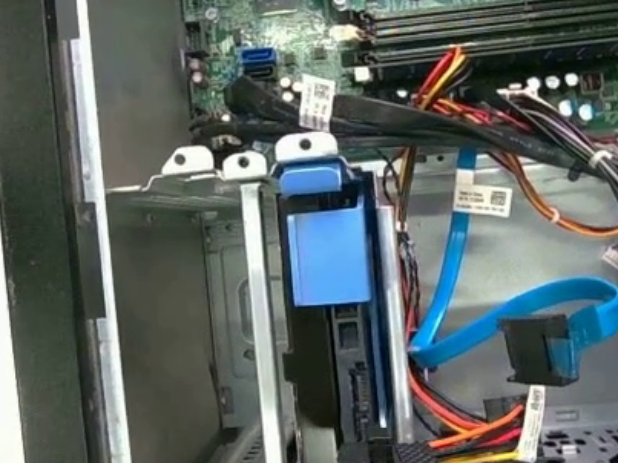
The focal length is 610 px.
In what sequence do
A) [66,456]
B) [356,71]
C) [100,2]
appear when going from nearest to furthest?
[66,456], [100,2], [356,71]

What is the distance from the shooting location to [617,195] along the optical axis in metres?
0.227

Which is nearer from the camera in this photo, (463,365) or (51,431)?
(51,431)

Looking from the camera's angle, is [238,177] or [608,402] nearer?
[238,177]

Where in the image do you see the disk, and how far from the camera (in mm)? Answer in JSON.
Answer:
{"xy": [319, 262], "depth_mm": 171}

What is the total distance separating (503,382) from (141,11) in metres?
0.251

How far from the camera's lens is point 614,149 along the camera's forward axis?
252 mm

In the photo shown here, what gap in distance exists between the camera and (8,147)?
0.165m

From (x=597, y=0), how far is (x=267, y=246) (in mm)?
217

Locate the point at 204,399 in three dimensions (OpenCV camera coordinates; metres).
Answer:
(-0.049, 0.080, 0.293)

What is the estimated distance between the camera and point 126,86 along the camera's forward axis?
9.08 inches

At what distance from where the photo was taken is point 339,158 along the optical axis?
0.554ft

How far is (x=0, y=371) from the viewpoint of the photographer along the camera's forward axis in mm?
357

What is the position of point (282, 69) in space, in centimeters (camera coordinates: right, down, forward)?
(-1.3, -8.2, 31.2)

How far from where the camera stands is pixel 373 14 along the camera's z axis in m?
0.299

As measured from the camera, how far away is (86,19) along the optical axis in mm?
168

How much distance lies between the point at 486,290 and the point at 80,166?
219 millimetres

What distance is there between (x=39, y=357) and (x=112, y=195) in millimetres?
50
